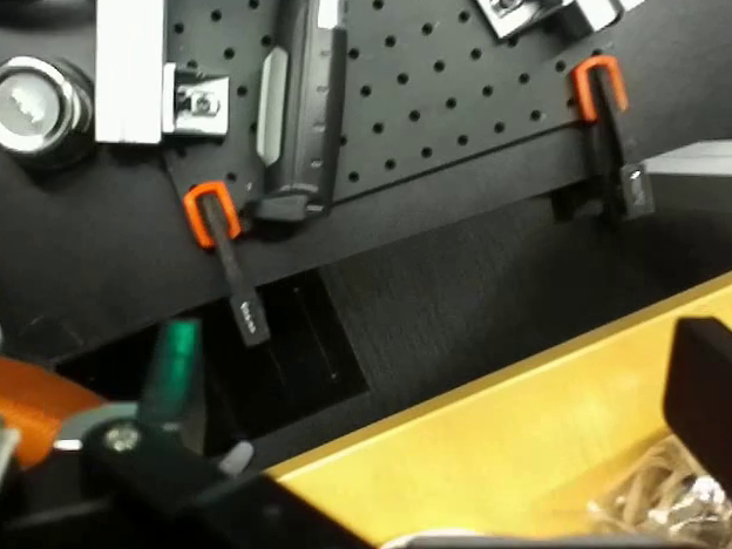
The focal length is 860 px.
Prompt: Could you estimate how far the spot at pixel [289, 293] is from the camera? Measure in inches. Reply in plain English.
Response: In this image, the depth of the spot at pixel [289, 293] is roughly 57.6 inches.

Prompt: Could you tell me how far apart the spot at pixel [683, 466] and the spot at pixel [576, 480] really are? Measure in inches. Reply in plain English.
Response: From the spot at pixel [683, 466] to the spot at pixel [576, 480] it is 2.9 inches.

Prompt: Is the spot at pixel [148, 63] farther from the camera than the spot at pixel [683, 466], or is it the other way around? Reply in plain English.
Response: Comparing how far the spot at pixel [148, 63] and the spot at pixel [683, 466] are from the camera, the farther is the spot at pixel [683, 466].

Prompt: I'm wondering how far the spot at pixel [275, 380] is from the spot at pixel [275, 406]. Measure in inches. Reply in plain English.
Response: The estimated distance from the spot at pixel [275, 380] to the spot at pixel [275, 406] is 1.8 inches.

